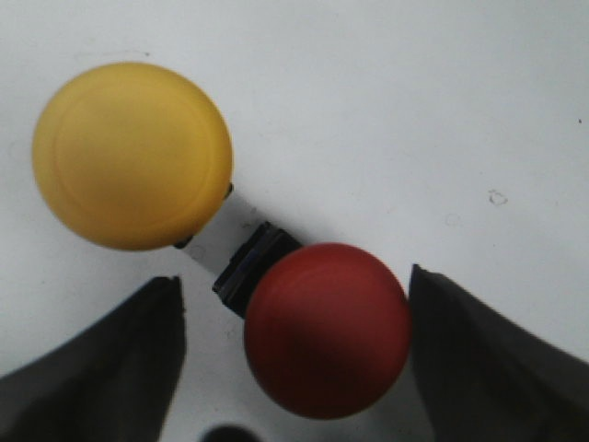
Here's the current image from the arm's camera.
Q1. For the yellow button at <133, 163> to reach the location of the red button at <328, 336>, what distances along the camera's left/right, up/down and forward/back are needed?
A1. Right 39mm / down 37mm / forward 8mm

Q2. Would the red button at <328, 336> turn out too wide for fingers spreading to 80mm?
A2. Nope

